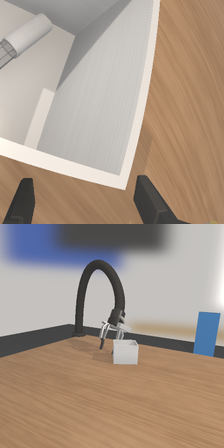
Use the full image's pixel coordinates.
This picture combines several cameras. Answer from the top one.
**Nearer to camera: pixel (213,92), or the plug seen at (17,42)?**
plug seen at (17,42)

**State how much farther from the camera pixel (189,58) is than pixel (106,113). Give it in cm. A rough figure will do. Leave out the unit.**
17

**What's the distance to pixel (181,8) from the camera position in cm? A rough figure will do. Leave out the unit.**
25

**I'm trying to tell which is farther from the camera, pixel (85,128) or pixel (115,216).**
pixel (115,216)

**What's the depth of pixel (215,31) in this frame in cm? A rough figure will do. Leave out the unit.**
32

